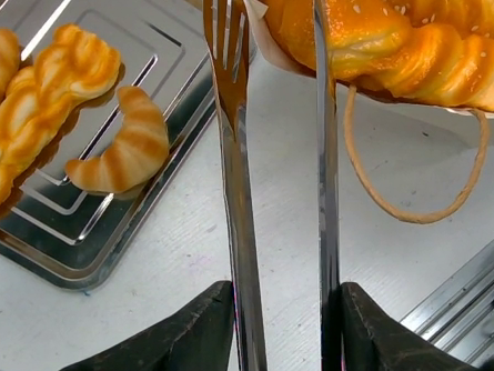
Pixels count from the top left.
> Which side of the image, left or right, is farther from the twisted loaf?
right
> Which direction, left or right, do you sweep the twisted loaf to get it farther from the gripper, as the camera sees it?
left
